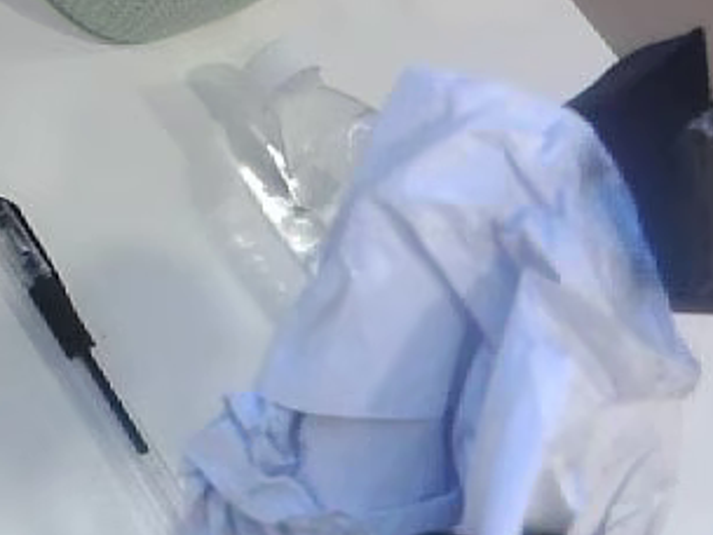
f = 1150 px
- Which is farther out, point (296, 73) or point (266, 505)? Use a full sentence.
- Between point (266, 505) and point (296, 73), the one that lies farther from the camera is point (296, 73).
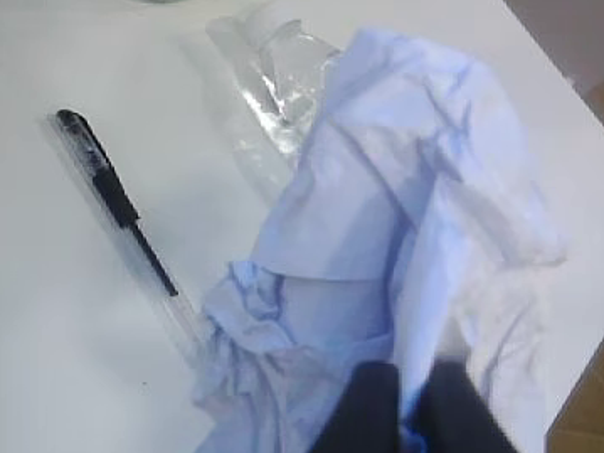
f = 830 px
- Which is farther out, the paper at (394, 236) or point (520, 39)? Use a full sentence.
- Between point (520, 39) and the paper at (394, 236), the one that lies farther from the camera is point (520, 39).
